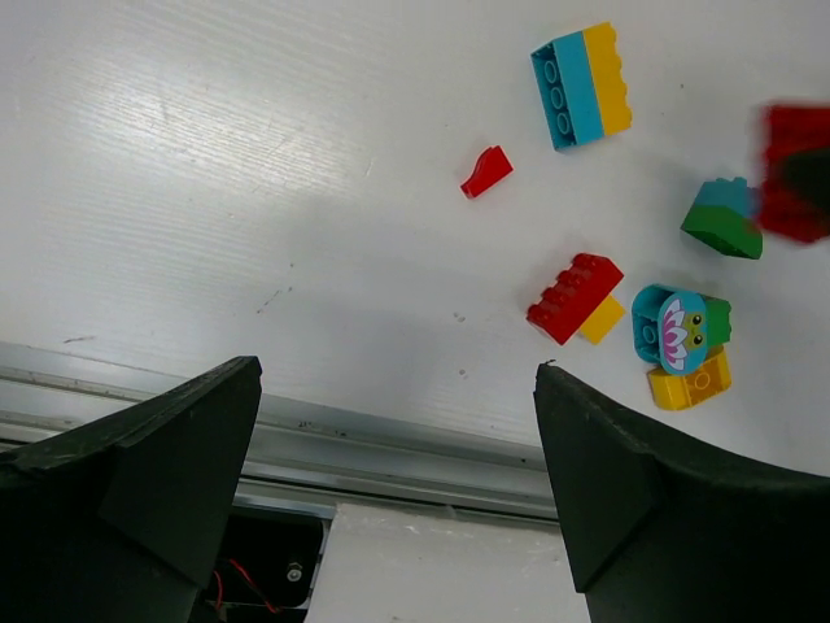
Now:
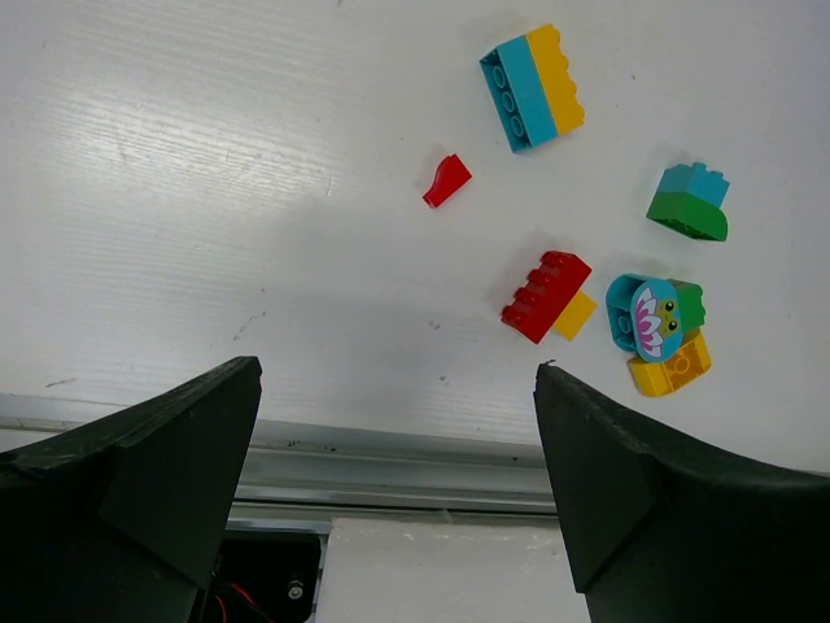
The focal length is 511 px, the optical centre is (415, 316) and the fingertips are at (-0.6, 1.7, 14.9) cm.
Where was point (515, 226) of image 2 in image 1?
[550, 224]
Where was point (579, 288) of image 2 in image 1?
[609, 293]
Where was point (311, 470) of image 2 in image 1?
[319, 453]
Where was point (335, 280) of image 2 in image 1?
[364, 263]
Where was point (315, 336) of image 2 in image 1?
[338, 318]
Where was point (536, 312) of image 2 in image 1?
[563, 313]
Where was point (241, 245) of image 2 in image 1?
[275, 217]
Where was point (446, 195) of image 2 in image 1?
[485, 186]
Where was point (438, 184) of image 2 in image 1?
[478, 175]
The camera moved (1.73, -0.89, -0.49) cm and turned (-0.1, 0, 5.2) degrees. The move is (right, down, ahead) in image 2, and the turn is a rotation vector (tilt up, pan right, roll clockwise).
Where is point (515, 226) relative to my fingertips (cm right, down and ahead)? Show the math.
In image 1: (550, 224)
Lens distortion: small
Corrected for the turn = (550, 224) rotated by (0.1, 0, -5.2) degrees = (541, 211)
Parallax in x = 541 - 515 = 26 px
Pixels from centre = 541 - 415 = 126 px
Depth = (focal length * move right - pixels from centre * move ahead) / parallax = (511 * 1.73 - 126 * (-0.49)) / 26 = (884.03 - (-61.74)) / 26 = 945.77 / 26 = 36.4 cm
Right of the camera = (x - centre x) * depth / focal length = (515 - 415) * 36.4 / 511 = 7.1 cm
Down from the camera = (y - centre y) * depth / focal length = (226 - 316) * 36.4 / 511 = -6.4 cm
From the fingertips = (right, down, depth) - fingertips = (7.1, -6.4, 36.4) - (-0.6, 1.7, 14.9) = (7.7, -8.1, 21.5) cm
If I closed now, would that point be between the fingertips? no
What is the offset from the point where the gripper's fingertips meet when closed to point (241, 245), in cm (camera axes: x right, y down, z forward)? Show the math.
In image 1: (275, 217)
Lens distortion: small
Corrected for the turn = (275, 217) rotated by (0.1, 0, -5.2) degrees = (267, 229)
Parallax in x = 267 - 241 = 26 px
Pixels from centre = 267 - 415 = -148 px
Depth = (focal length * move right - pixels from centre * move ahead) / parallax = (511 * 1.73 - (-148) * (-0.49)) / 26 = (884.03 - 72.52) / 26 = 811.51 / 26 = 31.2 cm
Right of the camera = (x - centre x) * depth / focal length = (241 - 415) * 31.2 / 511 = -10.6 cm
Down from the camera = (y - centre y) * depth / focal length = (245 - 316) * 31.2 / 511 = -4.3 cm
From the fingertips = (right, down, depth) - fingertips = (-10.6, -4.3, 31.2) - (-0.6, 1.7, 14.9) = (-10.0, -6.0, 16.3) cm
If I closed now, would that point be between the fingertips? no
